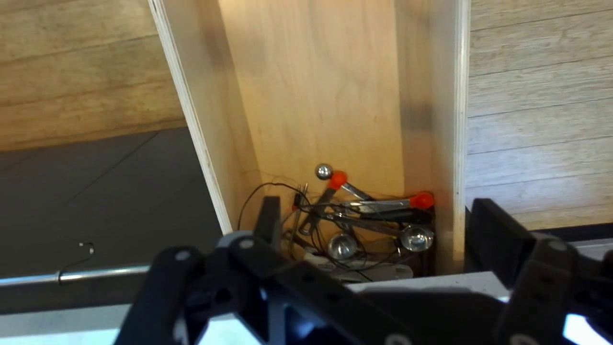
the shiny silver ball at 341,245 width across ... 3.9 centimetres
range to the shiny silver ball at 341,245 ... 46.9 centimetres
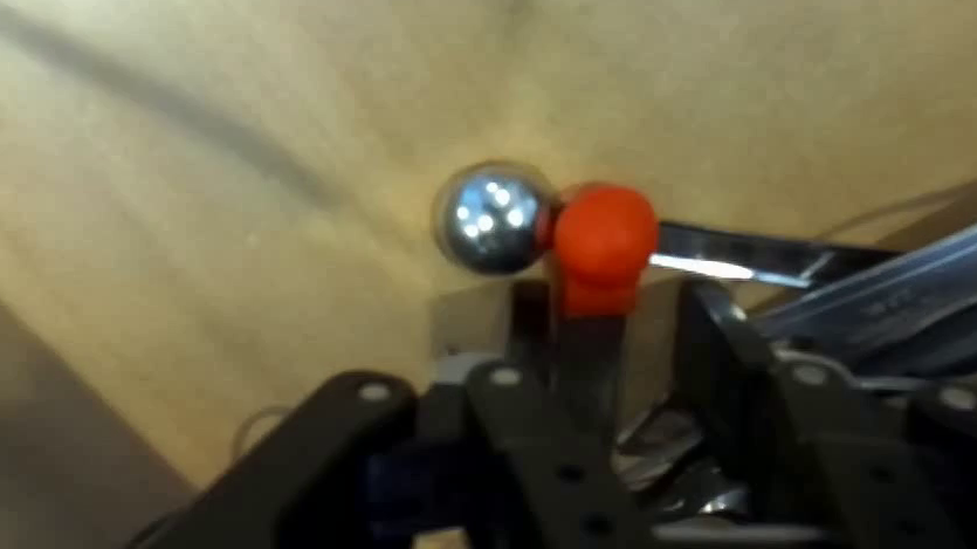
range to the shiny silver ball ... 15.7 centimetres
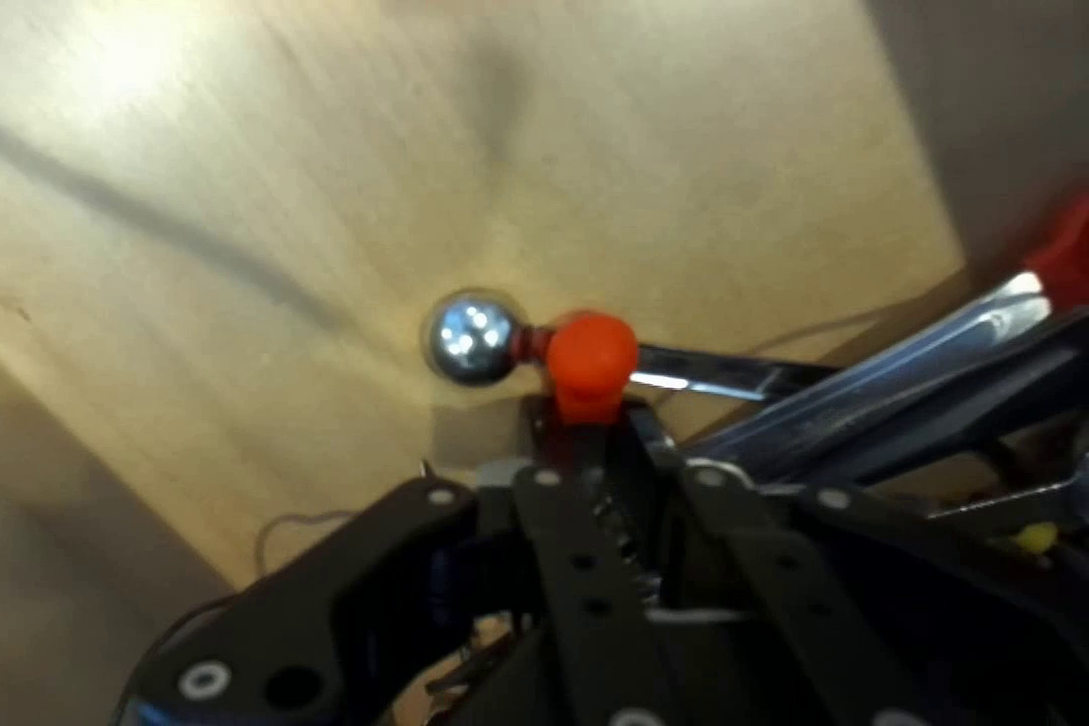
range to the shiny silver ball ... 15.7 centimetres
